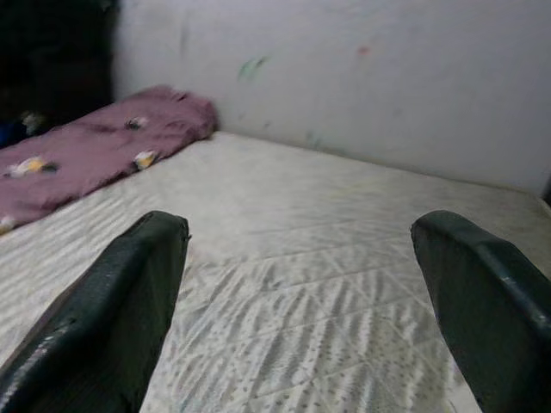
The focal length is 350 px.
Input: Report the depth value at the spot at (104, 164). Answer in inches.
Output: 41.0 in
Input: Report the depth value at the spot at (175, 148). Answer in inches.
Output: 48.0 in
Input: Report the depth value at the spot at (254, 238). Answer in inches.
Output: 31.6 in
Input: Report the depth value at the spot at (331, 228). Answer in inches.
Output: 34.3 in
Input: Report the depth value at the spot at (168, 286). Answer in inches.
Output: 3.4 in
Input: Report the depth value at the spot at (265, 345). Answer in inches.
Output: 21.5 in
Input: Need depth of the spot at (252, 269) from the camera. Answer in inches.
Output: 27.8 in
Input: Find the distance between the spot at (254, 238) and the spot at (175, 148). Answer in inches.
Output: 22.7 in
